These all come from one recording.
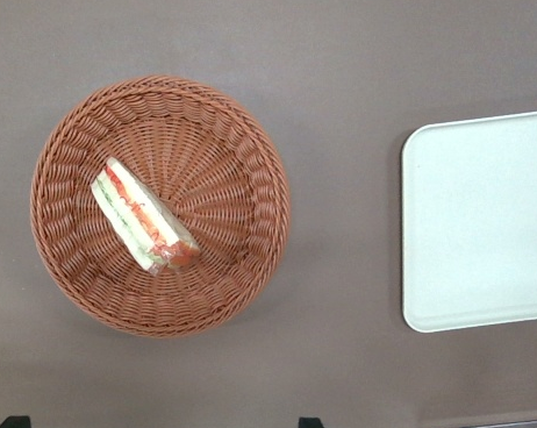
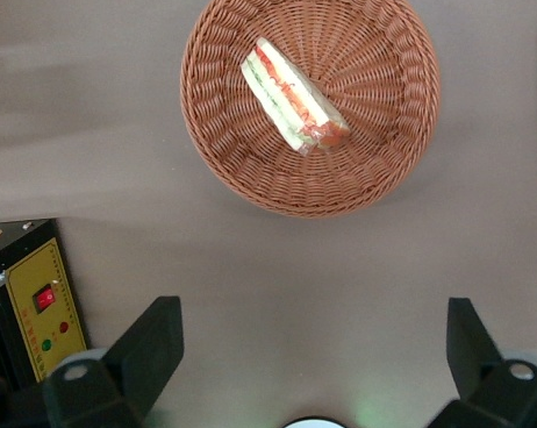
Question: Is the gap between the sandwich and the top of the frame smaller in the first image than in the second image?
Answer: No

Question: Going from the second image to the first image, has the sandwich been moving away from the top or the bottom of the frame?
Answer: The top

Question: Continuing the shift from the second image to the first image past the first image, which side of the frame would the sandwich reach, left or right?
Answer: Left

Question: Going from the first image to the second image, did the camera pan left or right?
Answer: Left

